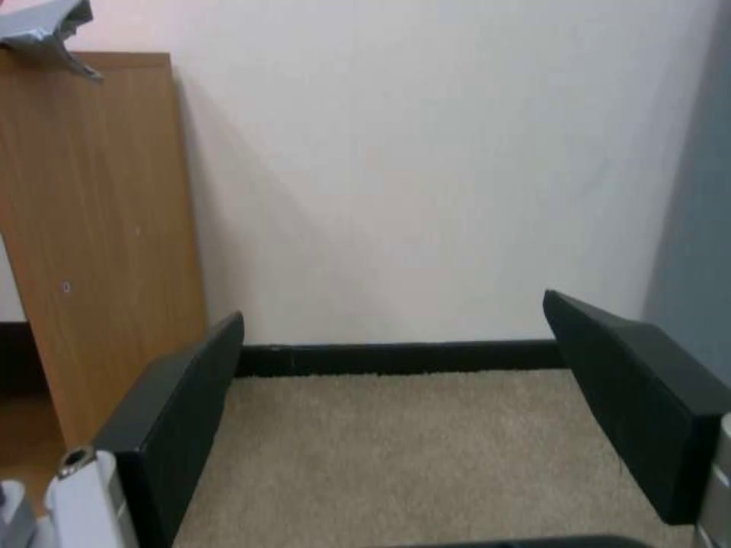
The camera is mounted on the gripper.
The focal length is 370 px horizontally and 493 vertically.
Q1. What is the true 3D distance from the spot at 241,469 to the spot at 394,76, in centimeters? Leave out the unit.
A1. 52.8

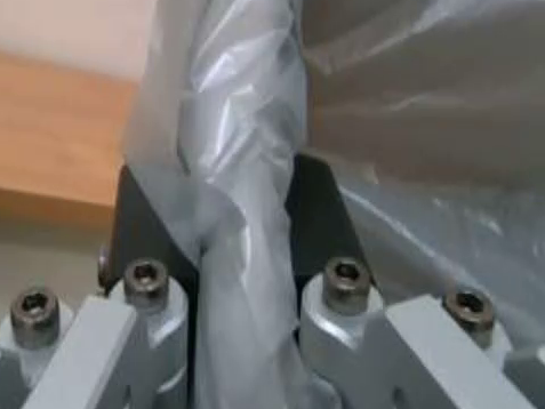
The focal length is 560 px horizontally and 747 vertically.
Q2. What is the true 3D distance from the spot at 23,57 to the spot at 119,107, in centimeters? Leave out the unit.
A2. 15.2

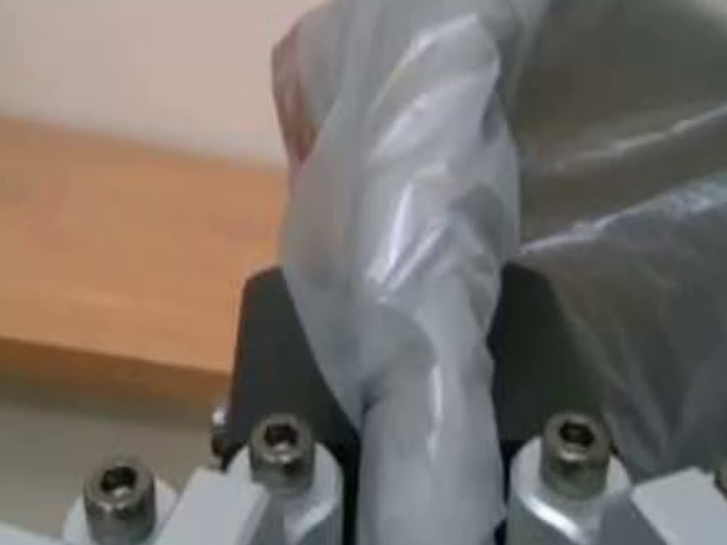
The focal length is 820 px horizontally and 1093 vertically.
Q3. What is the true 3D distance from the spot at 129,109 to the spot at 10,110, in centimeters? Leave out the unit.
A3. 9.5

